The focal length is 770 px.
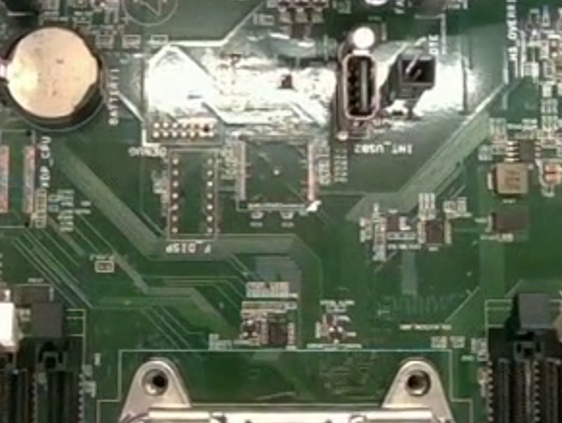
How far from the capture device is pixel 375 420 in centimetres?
15.8

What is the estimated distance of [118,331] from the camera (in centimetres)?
16.2

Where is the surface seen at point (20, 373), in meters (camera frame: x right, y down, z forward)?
(-0.054, 0.034, 0.155)

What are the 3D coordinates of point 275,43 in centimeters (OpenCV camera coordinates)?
(-0.1, -3.7, 17.4)

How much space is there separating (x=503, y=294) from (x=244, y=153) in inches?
2.52

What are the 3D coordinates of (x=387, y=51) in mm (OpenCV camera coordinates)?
(23, -35, 175)

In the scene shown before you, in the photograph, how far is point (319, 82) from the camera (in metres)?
0.173

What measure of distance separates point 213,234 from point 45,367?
0.045 metres

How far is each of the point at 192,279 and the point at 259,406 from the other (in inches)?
1.21

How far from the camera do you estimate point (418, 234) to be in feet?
0.555

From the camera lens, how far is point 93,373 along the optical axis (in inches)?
6.29

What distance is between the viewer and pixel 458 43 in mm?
177

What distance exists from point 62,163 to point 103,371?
0.046 m

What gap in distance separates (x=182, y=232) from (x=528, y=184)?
0.076m

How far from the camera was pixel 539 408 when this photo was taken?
0.528 feet

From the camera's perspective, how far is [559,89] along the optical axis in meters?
0.176

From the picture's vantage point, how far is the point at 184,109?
0.170m

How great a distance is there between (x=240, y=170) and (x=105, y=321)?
0.144 ft
